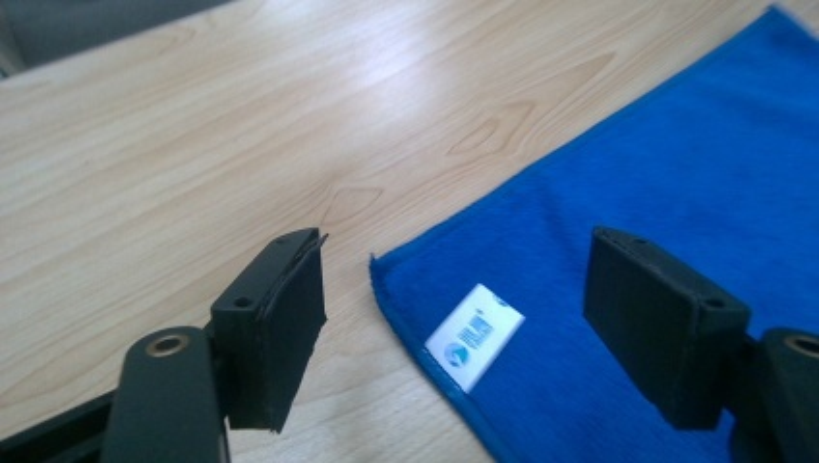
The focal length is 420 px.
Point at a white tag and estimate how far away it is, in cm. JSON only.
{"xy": [464, 344], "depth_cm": 15.0}
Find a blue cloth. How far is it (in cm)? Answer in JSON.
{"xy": [690, 172], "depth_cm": 19.4}
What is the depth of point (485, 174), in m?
0.194
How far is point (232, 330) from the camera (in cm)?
6.6
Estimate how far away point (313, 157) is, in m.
0.199
